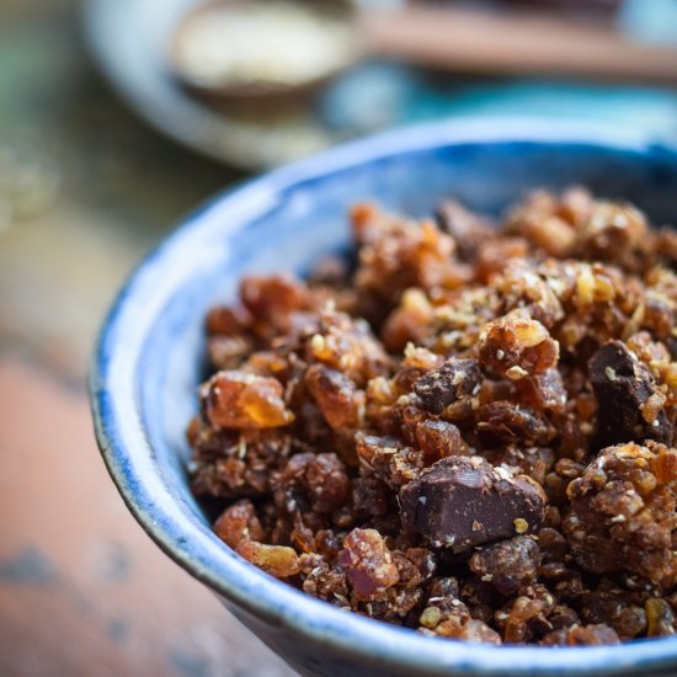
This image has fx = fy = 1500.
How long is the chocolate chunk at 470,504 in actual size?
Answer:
It comes to about 1.9 centimetres.
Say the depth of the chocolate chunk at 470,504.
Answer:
Roughly 19.8 centimetres from the viewpoint.
